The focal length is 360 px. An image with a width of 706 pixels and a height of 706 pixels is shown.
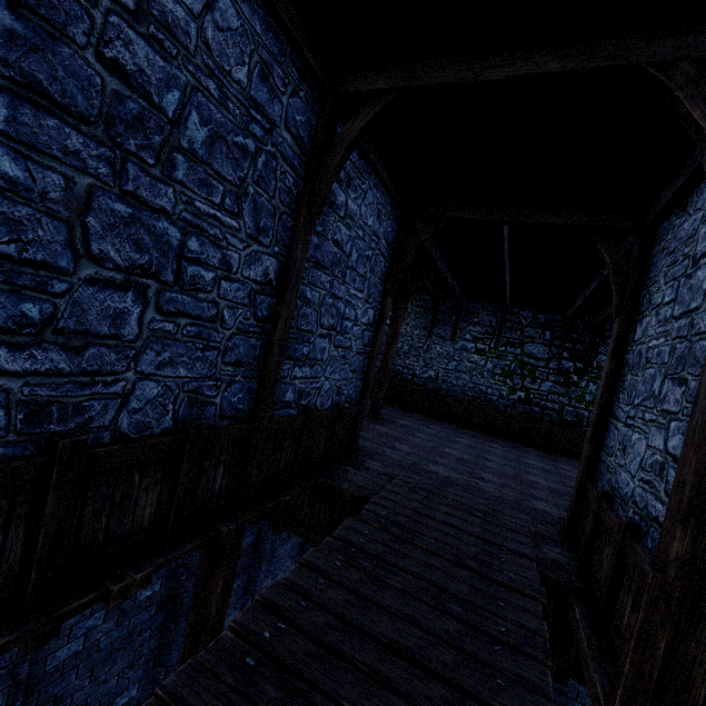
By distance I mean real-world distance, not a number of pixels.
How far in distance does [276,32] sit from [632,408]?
5630 millimetres

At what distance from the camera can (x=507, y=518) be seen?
16.8 ft

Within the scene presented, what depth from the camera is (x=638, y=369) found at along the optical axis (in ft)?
14.9

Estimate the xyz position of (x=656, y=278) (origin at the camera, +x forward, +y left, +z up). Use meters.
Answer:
(4.71, -4.01, 0.98)

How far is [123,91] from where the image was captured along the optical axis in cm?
223

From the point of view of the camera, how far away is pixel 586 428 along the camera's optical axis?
41.8 feet

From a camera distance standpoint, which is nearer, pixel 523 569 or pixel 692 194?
pixel 523 569

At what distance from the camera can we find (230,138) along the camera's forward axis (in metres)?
3.01

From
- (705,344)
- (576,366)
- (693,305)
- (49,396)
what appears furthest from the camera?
(576,366)

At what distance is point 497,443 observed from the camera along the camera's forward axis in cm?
1199

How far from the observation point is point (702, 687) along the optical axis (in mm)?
2337

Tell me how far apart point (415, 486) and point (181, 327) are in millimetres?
4256

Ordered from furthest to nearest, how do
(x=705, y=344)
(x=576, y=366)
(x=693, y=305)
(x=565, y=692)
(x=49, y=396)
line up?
(x=576, y=366)
(x=565, y=692)
(x=693, y=305)
(x=705, y=344)
(x=49, y=396)

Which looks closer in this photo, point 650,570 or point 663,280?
point 650,570

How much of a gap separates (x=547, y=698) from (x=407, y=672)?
3.11ft

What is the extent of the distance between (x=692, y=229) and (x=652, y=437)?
7.70ft

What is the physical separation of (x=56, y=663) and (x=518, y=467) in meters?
9.24

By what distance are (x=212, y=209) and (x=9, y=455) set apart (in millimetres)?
2202

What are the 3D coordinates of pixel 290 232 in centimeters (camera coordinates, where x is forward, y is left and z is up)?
(399, 70, 134)

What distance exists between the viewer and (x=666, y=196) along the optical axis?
450cm

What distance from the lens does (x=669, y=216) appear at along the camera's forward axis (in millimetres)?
4765

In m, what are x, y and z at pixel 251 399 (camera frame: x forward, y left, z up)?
(4.01, 1.14, -0.53)
